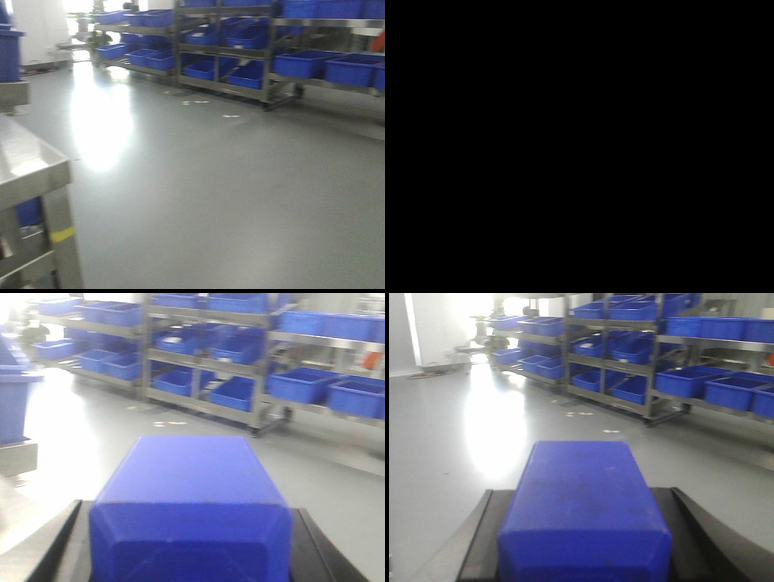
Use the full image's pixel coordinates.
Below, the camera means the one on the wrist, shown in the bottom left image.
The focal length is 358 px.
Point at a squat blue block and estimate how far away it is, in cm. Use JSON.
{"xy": [191, 468], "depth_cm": 10.2}
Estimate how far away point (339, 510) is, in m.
1.95
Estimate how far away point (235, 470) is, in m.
0.10
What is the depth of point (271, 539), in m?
0.07
